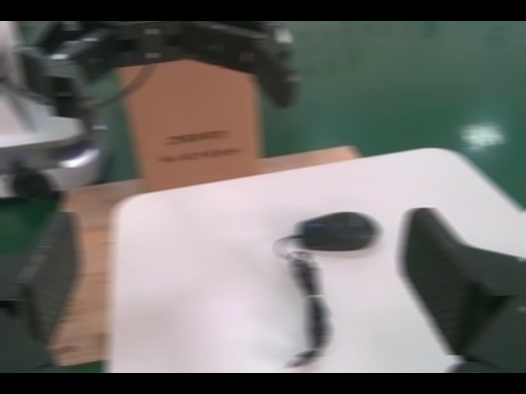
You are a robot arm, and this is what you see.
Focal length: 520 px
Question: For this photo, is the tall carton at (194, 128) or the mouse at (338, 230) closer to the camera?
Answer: the mouse

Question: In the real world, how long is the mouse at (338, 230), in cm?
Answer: about 10.4cm

